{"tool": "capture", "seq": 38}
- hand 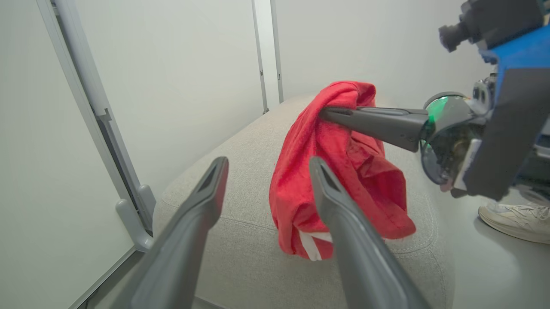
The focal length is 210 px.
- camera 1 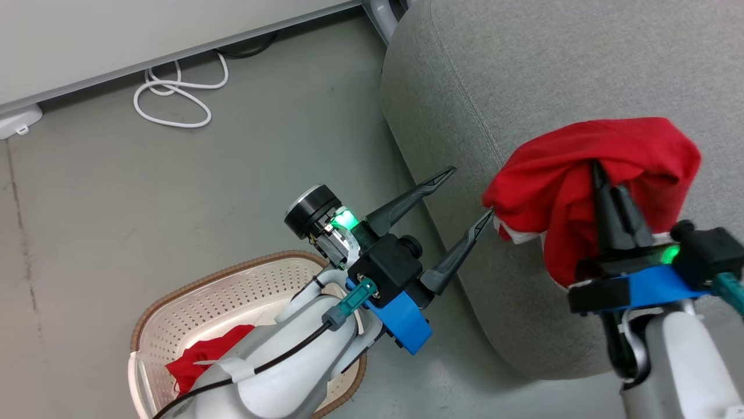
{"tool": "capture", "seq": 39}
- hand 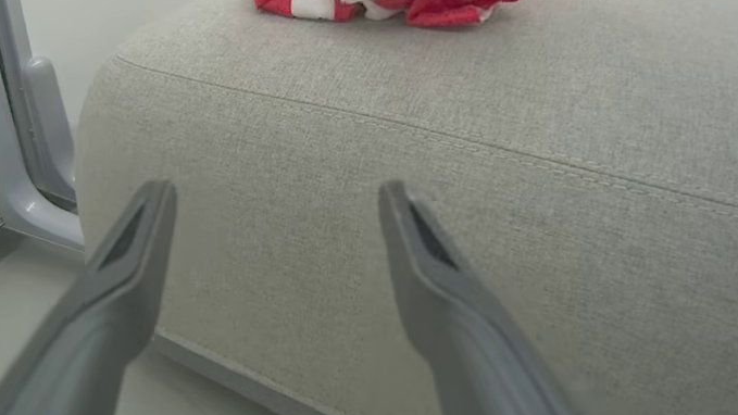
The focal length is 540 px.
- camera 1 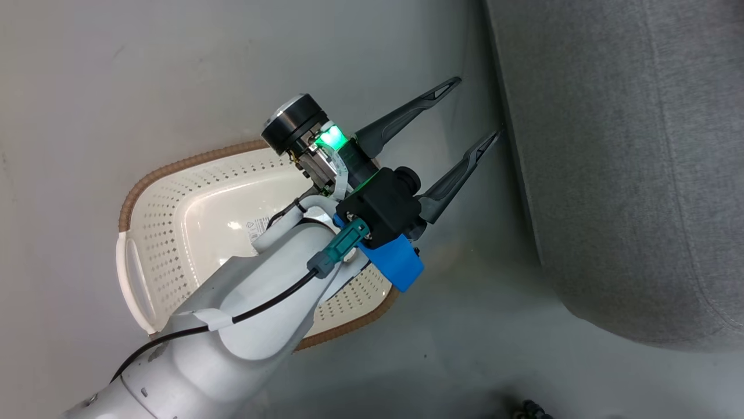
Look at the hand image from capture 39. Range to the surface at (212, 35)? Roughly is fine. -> Around 35 centimeters.
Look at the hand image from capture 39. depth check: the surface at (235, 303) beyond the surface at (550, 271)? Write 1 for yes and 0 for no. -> 1
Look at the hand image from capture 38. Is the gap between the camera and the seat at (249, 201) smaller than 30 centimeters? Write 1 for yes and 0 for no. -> 0
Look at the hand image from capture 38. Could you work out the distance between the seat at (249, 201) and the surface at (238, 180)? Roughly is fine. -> Around 7 centimeters.
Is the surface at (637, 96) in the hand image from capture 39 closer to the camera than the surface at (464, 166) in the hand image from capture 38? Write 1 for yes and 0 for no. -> 0
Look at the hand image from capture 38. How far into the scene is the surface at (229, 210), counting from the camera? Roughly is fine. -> Around 37 centimeters.
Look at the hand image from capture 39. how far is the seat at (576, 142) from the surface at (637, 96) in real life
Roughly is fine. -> Around 5 centimeters.
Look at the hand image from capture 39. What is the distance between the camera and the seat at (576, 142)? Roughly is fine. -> Around 28 centimeters.
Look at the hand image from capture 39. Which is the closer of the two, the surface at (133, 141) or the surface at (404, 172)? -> The surface at (404, 172).
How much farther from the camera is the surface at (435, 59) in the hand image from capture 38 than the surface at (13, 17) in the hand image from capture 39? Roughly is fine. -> 43 centimeters.
